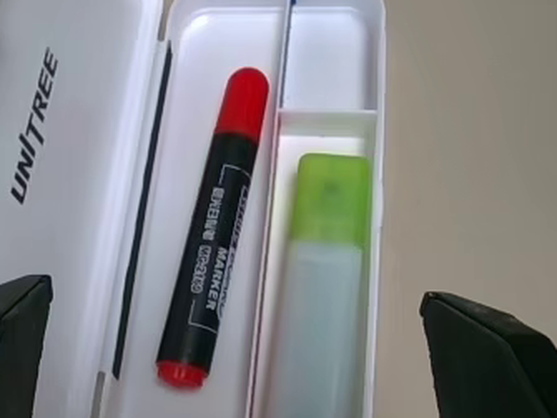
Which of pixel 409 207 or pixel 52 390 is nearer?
pixel 52 390

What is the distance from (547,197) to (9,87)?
7.34 inches

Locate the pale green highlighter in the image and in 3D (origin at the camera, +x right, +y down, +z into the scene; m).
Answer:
[321,330], at (0.014, 0.041, 0.223)

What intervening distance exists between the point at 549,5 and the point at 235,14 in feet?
0.409

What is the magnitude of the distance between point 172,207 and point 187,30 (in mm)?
83

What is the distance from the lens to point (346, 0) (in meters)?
0.285

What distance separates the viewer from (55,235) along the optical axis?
208 mm

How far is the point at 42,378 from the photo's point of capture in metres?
0.192

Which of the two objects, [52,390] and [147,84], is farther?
[147,84]

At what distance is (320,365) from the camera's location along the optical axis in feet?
0.717

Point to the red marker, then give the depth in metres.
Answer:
(207, 257), 0.226 metres

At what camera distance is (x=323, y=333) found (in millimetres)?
223

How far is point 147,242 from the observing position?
24.1 cm

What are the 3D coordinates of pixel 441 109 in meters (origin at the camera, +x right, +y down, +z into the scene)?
(0.061, -0.037, 0.267)

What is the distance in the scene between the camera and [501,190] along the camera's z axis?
250 millimetres

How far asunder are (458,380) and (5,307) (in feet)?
0.241

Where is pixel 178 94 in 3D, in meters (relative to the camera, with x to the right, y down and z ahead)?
(-0.041, -0.047, 0.271)

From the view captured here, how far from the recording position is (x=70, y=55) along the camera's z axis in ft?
0.739
